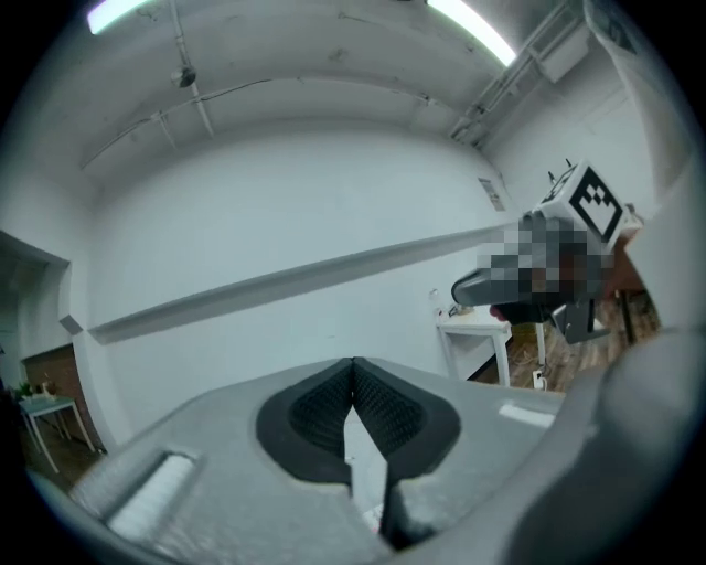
Checking: how far is the spot at pixel (243, 308) from my camera right now in cm?
Answer:
It's roughly 102.0 cm from the lens.
Compute the depth of the spot at pixel (253, 190) in camera coordinates. (in cm)
Answer:
It's roughly 104.6 cm from the lens.
Determine the distance from the spot at pixel (243, 308) to the spot at pixel (393, 259). (in cm)
Answer:
It comes to 119.3 cm.
